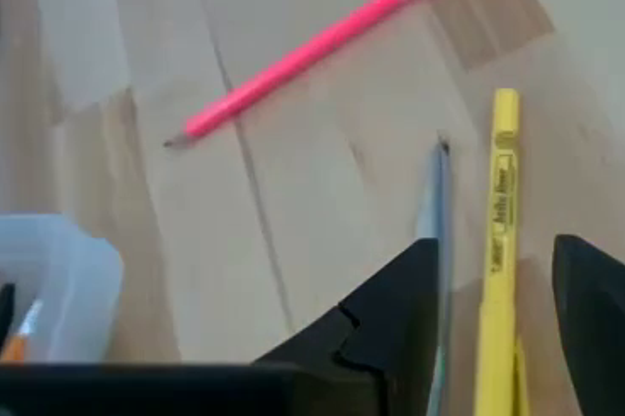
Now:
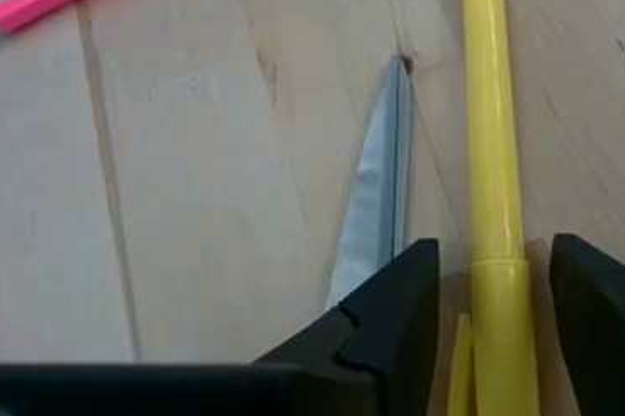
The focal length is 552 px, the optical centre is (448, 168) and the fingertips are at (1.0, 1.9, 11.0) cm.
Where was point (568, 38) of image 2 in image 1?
[548, 125]
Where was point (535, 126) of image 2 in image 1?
[528, 186]
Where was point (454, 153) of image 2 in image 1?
[477, 208]
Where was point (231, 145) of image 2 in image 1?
[338, 207]
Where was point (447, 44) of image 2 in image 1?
[472, 134]
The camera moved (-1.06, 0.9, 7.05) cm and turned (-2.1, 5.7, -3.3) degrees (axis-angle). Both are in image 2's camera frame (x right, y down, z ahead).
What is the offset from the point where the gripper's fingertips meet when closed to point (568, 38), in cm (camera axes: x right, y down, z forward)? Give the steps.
In image 1: (548, 125)
Lens distortion: small
Without the rotation = (548, 125) rotated by (2.1, -5.7, 3.3) degrees = (495, 109)
Parallax in x = 495 − 568 = -73 px
Pixels from centre = 495 − 448 = 47 px
Depth = (focal length × move right − pixels from centre × move ahead) / parallax = (552 × (-1.06) − 47 × 7.05) / (-73) = (-585.12 − 331.35) / (-73) = -916.47 / (-73) = 12.6 cm
Right of the camera = (x − centre x) × depth / focal length = (568 − 448) × 12.6 / 552 = 2.7 cm
Down from the camera = (y − centre y) × depth / focal length = (38 − 168) × 12.6 / 552 = -3.0 cm
Offset = (right, down, depth) − fingertips = (2.7, -3.0, 12.6) − (1.0, 1.9, 11.0) = (1.7, -4.9, 1.6) cm
Between the fingers? no
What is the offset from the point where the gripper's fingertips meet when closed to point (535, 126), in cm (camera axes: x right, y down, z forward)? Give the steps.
In image 1: (528, 186)
Lens distortion: small
Without the rotation = (528, 186) rotated by (2.1, -5.7, 3.3) degrees = (472, 169)
Parallax in x = 472 − 535 = -63 px
Pixels from centre = 472 − 448 = 24 px
Depth = (focal length × move right − pixels from centre × move ahead) / parallax = (552 × (-1.06) − 24 × 7.05) / (-63) = (-585.12 − 169.2) / (-63) = -754.32 / (-63) = 12.0 cm
Right of the camera = (x − centre x) × depth / focal length = (535 − 448) × 12.0 / 552 = 1.9 cm
Down from the camera = (y − centre y) × depth / focal length = (126 − 168) × 12.0 / 552 = -0.9 cm
Offset = (right, down, depth) − fingertips = (1.9, -0.9, 12.0) − (1.0, 1.9, 11.0) = (0.9, -2.8, 1.0) cm
Between the fingers? no
